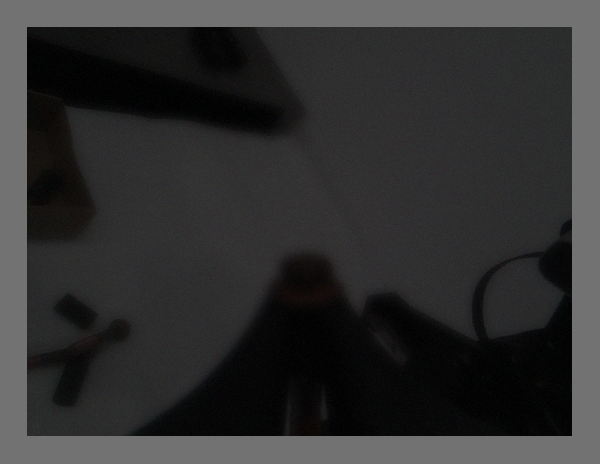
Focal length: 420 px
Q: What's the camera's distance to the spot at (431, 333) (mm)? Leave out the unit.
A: 209
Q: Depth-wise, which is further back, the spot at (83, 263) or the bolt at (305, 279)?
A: spot at (83, 263)
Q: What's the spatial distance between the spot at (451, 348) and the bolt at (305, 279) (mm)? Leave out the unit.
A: 127
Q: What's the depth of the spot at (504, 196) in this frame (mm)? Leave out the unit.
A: 704
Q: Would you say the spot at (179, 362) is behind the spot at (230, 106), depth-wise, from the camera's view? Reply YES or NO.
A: NO
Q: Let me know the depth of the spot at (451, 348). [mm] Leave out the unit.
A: 199
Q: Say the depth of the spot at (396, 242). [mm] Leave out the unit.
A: 834
